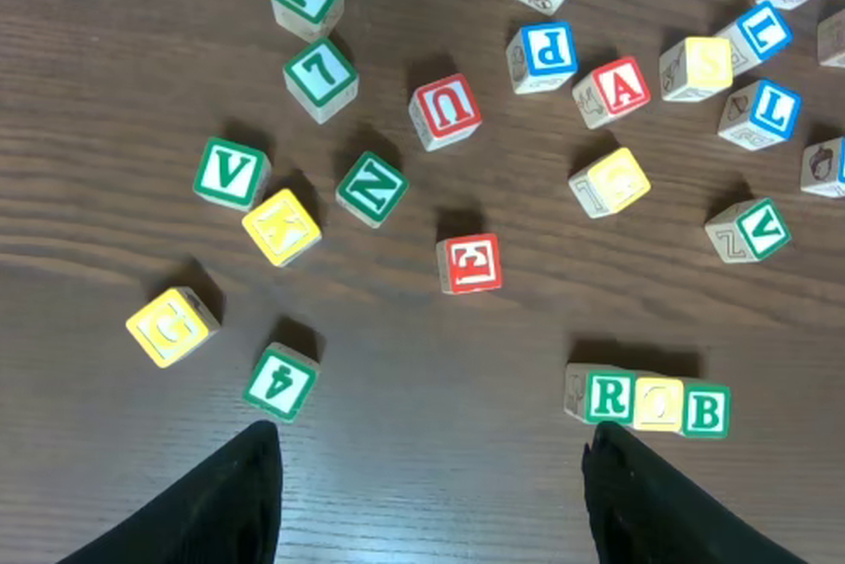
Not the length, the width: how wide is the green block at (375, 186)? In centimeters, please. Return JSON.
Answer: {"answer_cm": 2.9}
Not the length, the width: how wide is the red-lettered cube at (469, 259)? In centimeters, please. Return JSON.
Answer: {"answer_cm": 3.3}
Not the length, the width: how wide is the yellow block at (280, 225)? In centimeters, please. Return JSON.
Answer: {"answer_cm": 3.0}
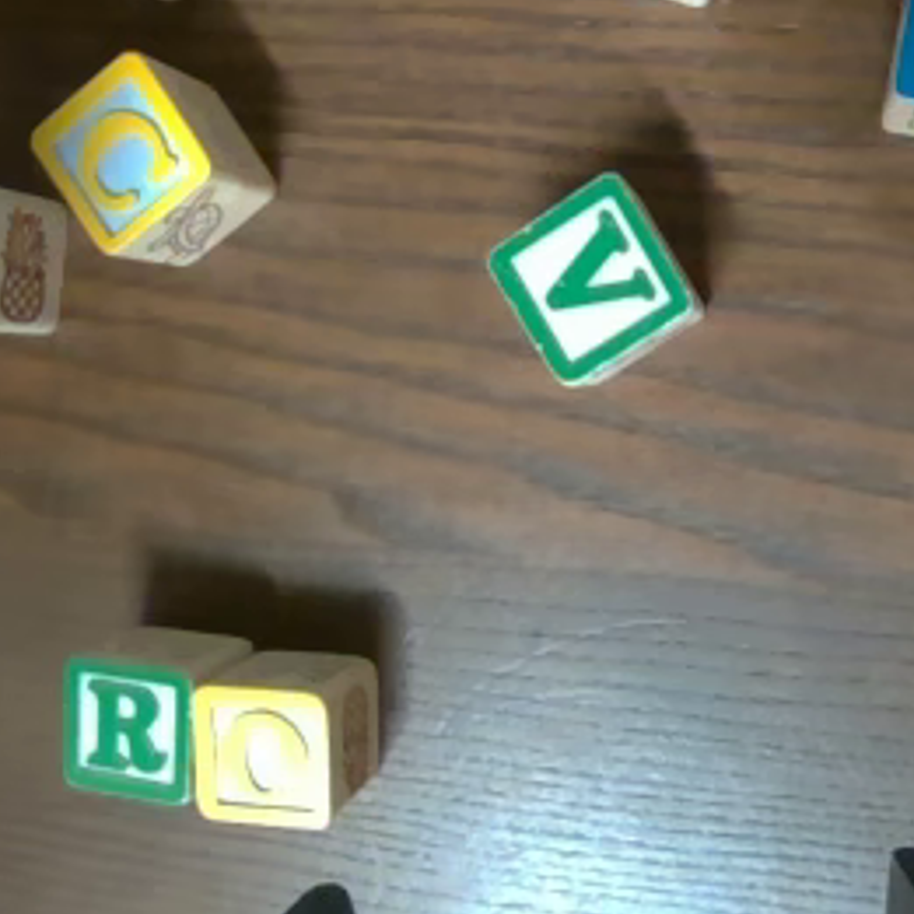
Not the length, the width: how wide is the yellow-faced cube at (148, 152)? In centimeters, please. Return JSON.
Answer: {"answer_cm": 3.8}
